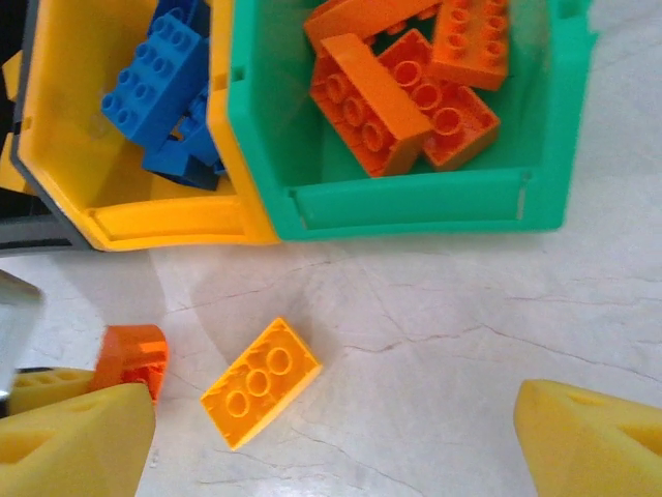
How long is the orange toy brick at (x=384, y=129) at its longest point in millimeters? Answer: 68 millimetres
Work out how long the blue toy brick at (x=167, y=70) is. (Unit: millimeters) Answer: 63 millimetres
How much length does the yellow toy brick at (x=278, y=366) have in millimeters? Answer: 63 millimetres
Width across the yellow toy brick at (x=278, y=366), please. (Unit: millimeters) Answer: 33 millimetres
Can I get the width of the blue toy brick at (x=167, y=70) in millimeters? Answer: 37 millimetres
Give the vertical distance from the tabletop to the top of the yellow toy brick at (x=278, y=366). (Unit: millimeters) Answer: 22 millimetres
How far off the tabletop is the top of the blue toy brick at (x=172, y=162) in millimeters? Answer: 37 millimetres
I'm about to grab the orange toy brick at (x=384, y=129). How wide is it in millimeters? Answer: 34 millimetres
